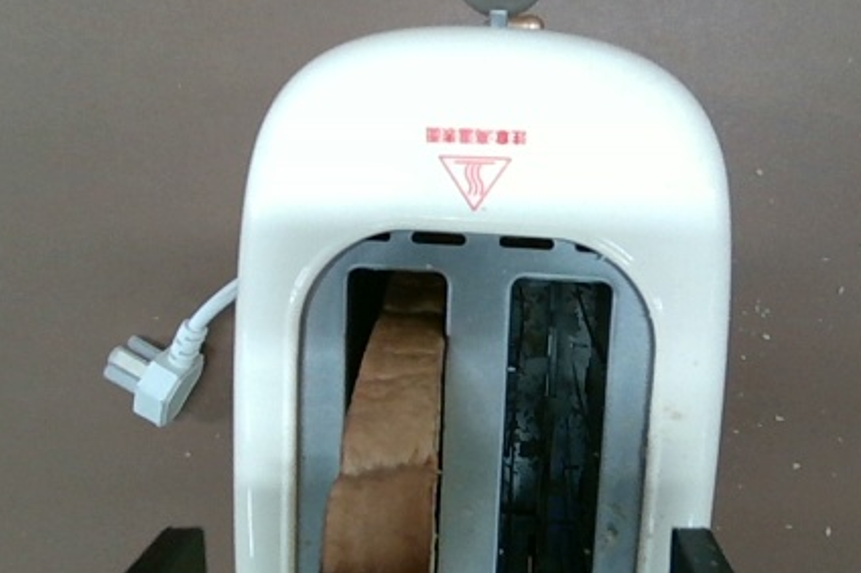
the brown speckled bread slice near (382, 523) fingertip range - 3.0cm.
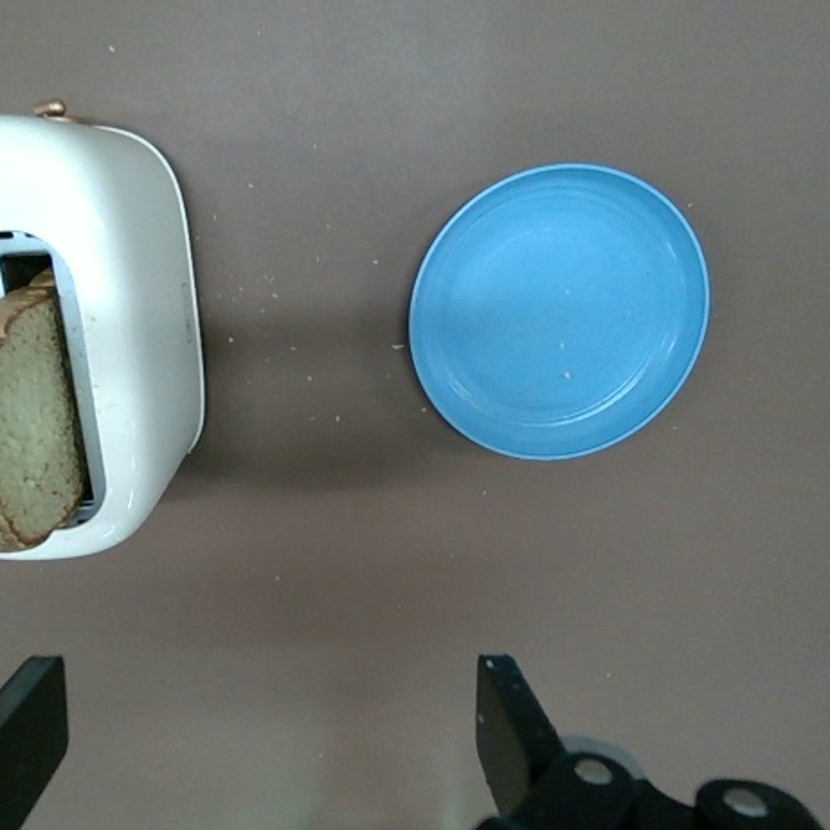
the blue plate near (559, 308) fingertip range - 38.2cm.
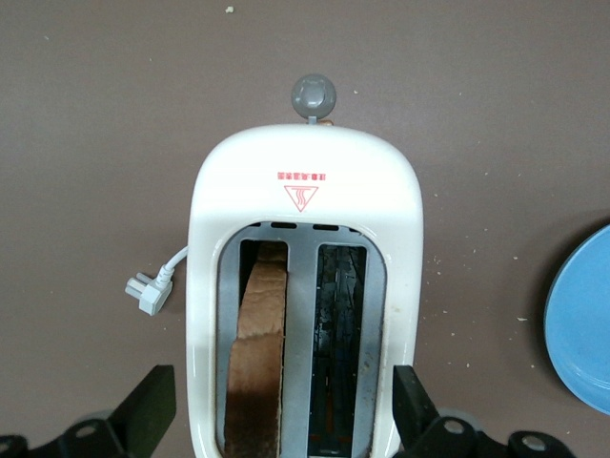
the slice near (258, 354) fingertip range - 3.2cm.
